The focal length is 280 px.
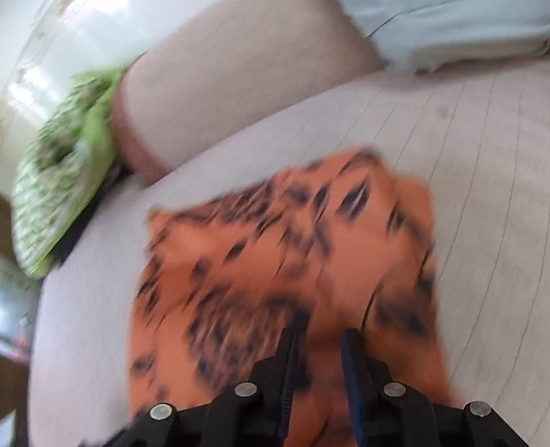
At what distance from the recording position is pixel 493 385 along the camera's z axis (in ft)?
0.35

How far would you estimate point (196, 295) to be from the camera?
0.20 metres

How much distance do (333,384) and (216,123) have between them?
446mm

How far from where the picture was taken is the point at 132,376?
6.87 inches

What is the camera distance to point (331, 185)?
7.06 inches

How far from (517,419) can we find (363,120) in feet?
1.04

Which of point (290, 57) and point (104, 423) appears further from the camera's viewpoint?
point (290, 57)

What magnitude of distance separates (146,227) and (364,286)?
0.39 m

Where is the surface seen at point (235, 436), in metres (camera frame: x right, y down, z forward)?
(-0.012, 0.050, 0.054)

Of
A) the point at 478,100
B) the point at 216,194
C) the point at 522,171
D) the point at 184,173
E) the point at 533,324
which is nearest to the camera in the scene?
the point at 533,324

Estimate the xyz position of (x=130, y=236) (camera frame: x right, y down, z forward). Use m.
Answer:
(-0.251, 0.015, 0.441)

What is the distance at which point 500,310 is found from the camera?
0.418 ft

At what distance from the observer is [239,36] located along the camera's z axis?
37.2cm

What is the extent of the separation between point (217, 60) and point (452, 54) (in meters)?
0.34

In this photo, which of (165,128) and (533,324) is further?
(165,128)

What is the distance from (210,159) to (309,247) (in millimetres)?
325

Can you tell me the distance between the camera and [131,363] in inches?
7.18

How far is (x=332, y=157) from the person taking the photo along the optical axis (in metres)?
0.20

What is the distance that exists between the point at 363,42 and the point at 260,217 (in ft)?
1.10

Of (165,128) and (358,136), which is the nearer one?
(358,136)

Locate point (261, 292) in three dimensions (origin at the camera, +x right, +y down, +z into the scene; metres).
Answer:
(-0.009, 0.042, 0.172)

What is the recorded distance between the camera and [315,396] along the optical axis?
0.368 feet

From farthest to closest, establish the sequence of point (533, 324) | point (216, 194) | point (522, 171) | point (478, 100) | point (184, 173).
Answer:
point (184, 173) → point (216, 194) → point (478, 100) → point (522, 171) → point (533, 324)
